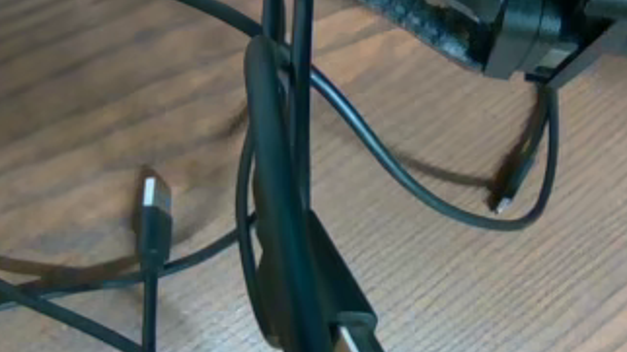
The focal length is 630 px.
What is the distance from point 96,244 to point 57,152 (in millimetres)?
38

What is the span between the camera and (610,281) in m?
0.296

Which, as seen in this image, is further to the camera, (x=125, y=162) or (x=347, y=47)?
(x=347, y=47)

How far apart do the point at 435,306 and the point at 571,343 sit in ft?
0.237

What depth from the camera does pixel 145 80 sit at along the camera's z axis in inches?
10.12

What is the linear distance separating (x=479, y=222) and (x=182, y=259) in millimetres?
130

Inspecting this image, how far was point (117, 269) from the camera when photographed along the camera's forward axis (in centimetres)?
24.5

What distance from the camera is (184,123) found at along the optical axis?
258 mm

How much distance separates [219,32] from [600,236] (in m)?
0.202

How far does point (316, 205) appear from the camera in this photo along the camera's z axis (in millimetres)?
266

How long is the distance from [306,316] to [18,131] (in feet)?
0.651

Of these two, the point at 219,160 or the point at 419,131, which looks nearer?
the point at 219,160

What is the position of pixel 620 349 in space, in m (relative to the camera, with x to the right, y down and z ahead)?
(0.148, 0.084, 0.292)

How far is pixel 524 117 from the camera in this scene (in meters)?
0.297

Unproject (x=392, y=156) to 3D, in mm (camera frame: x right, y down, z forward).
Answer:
(35, -8, 277)

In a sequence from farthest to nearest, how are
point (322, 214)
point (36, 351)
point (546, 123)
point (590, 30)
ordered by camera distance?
point (546, 123) → point (322, 214) → point (36, 351) → point (590, 30)

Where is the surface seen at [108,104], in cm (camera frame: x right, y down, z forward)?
(-7.9, -2.8, 25.2)

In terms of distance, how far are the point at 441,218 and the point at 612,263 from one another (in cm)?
9.4

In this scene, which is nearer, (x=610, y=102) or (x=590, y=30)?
(x=590, y=30)

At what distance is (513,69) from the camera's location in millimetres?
172

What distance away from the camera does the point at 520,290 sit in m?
0.284

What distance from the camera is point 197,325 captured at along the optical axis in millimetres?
248

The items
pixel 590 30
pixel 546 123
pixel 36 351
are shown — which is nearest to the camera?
pixel 590 30
